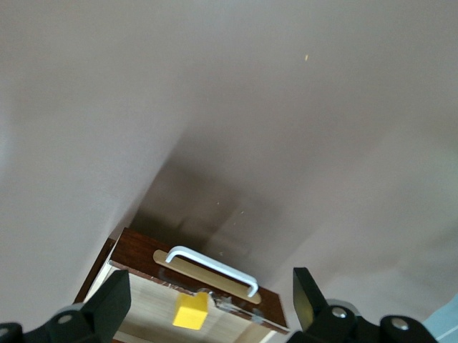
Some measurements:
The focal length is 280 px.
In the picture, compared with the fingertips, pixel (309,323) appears lower.
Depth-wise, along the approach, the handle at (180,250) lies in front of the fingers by 26.8 cm.
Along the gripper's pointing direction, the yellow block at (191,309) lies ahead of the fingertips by 27.9 cm.
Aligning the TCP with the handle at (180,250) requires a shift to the left.
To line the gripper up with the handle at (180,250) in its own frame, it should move 6.6 cm to the left and 9.6 cm down.
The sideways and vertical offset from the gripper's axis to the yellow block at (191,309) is 5.3 cm to the left and 20.4 cm down.
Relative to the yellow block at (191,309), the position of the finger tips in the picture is higher.
